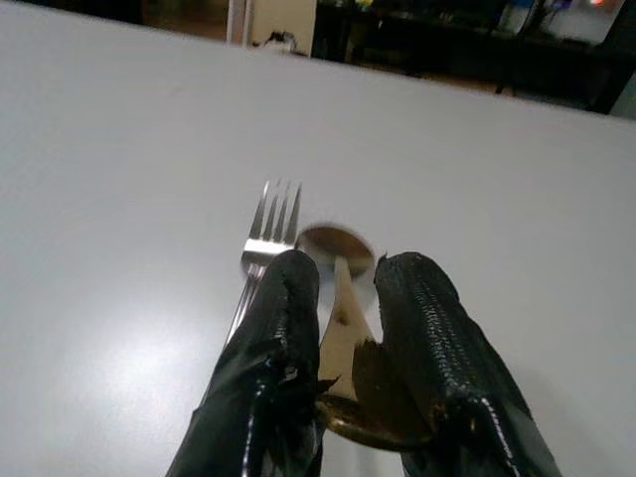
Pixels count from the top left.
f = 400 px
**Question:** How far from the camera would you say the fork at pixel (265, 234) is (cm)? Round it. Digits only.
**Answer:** 21

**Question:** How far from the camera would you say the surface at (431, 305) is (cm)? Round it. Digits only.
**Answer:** 7

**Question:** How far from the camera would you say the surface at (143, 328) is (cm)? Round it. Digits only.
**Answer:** 15

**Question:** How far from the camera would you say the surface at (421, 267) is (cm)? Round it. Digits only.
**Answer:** 9

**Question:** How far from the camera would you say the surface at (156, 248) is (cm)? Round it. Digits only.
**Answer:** 19

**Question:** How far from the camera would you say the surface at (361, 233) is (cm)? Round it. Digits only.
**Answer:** 23

